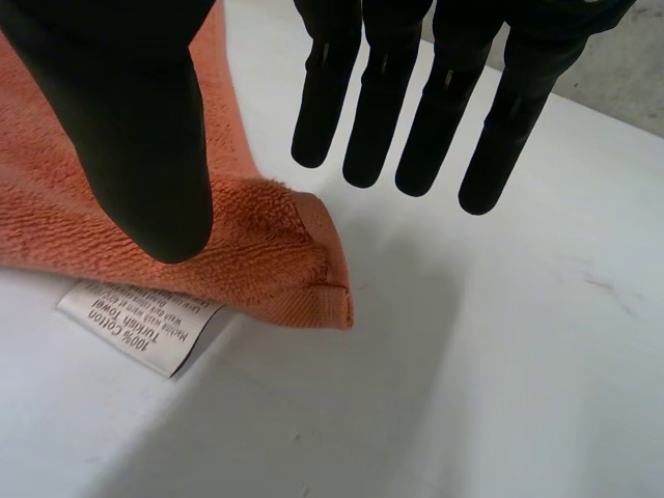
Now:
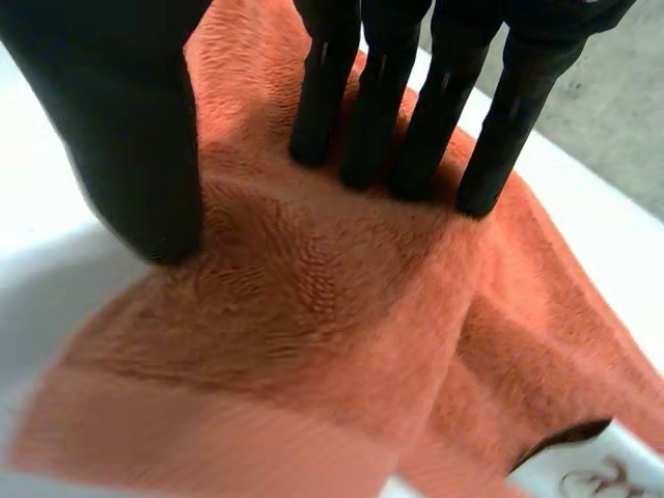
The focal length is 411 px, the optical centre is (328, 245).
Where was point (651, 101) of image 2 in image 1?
out of view
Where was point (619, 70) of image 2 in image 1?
out of view
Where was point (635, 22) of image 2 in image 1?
out of view
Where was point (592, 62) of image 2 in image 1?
out of view
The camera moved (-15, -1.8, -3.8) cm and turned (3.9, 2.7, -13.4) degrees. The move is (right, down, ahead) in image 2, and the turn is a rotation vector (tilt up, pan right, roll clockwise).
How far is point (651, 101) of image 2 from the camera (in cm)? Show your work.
In image 1: out of view, so can't triangulate
Estimated depth: about 54.3 cm
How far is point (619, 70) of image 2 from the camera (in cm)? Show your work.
In image 1: out of view, so can't triangulate
Estimated depth: about 54.8 cm
